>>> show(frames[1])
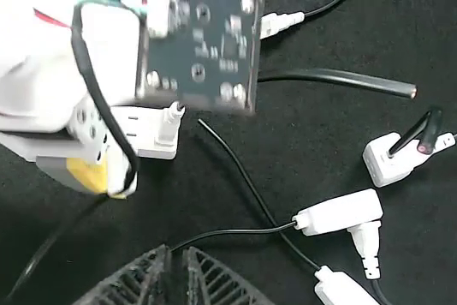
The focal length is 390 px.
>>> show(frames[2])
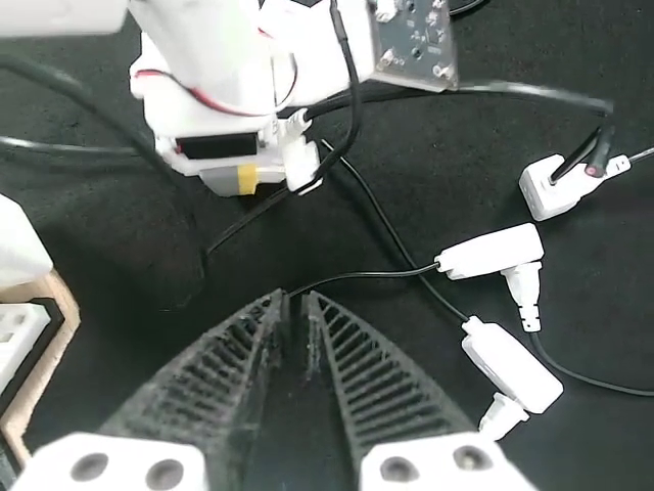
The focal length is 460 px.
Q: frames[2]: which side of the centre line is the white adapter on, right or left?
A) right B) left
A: A) right
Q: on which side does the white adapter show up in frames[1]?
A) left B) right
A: B) right
